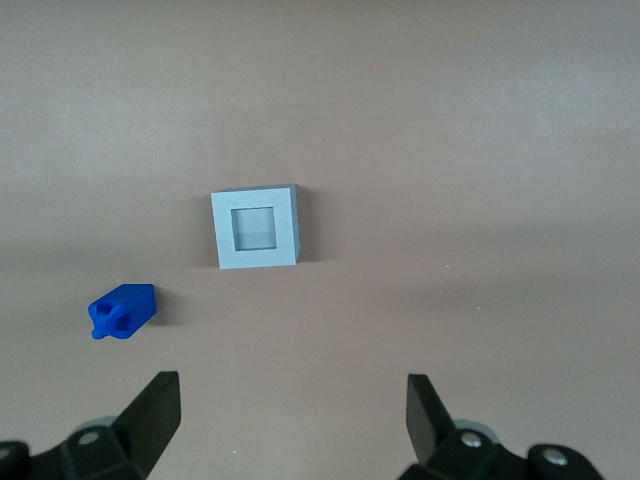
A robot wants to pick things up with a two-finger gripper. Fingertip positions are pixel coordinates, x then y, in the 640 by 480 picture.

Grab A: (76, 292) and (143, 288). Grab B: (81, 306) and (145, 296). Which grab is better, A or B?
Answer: B

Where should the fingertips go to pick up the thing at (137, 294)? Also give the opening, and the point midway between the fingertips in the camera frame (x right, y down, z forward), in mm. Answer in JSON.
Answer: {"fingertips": [[111, 283], [128, 347]], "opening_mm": 86, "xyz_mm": [-257, 95, 482]}

